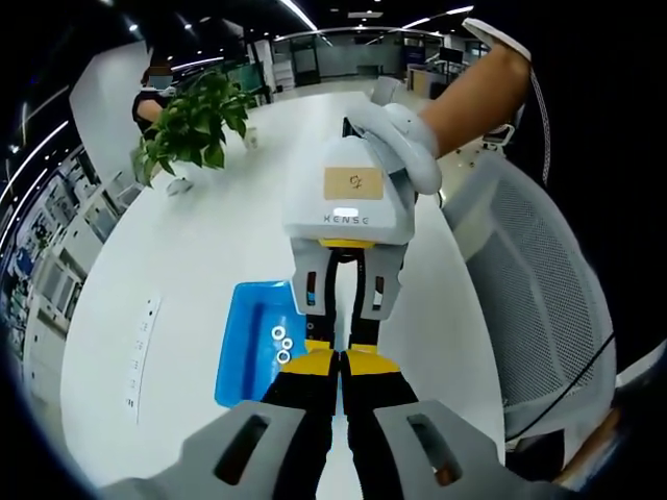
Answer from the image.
What is the length of the tan sticker at pixel [346, 182] at its widest or tallest, whichever is longer?
~2.5 cm
